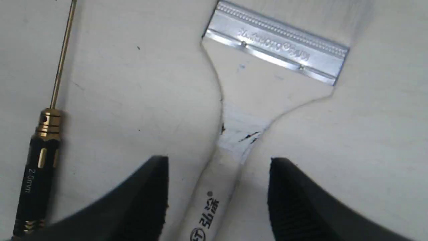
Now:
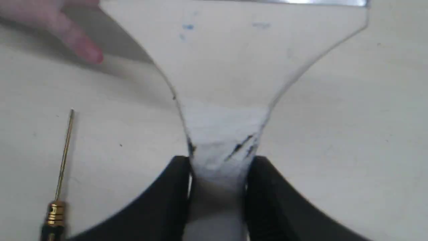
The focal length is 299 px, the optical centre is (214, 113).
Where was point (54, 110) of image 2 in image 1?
out of view
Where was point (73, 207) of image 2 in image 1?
[72, 118]
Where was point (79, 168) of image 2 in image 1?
[82, 70]
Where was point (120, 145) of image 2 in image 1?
[137, 47]
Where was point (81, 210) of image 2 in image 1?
[83, 124]
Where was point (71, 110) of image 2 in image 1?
out of view
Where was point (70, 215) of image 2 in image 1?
[69, 128]
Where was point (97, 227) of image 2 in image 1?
on the gripper
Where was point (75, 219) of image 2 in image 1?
[75, 134]
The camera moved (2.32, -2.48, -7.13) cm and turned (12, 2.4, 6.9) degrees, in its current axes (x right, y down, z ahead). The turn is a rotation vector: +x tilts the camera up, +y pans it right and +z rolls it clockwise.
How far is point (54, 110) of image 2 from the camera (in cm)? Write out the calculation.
Match in image 1: out of view, so can't triangulate
Depth ≈ 29.1 cm
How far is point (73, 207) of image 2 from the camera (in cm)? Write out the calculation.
Match in image 1: (72, 118)
Lens distortion: small
Corrected for the turn = (72, 118) rotated by (-12, -2.4, -6.9) degrees = (57, 201)
Parallax in x = 57 - 73 = -16 px
Pixels from centre = 57 - 214 = -157 px
Depth = (focal length × move right - pixels from centre × move ahead) / parallax = (299 × 2.32 - (-157) × (-7.13)) / (-16) = (693.68 - 1119.41) / (-16) = -425.73 / (-16) = 26.6 cm
